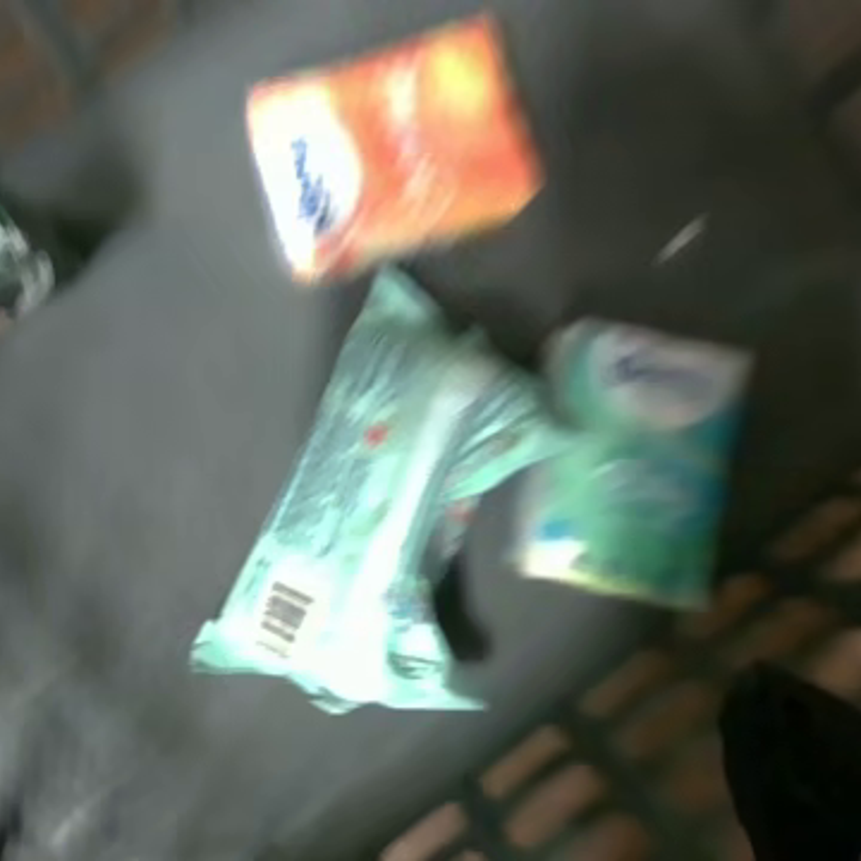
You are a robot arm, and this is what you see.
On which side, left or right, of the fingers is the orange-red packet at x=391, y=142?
Pretty sure it's right.
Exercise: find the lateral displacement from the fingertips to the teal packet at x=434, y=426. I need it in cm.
It's 2.7 centimetres to the right.
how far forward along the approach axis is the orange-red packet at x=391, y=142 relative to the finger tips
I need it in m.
The orange-red packet at x=391, y=142: 0.161 metres.
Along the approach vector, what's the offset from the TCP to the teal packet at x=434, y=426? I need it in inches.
That'd be 4.7 inches.
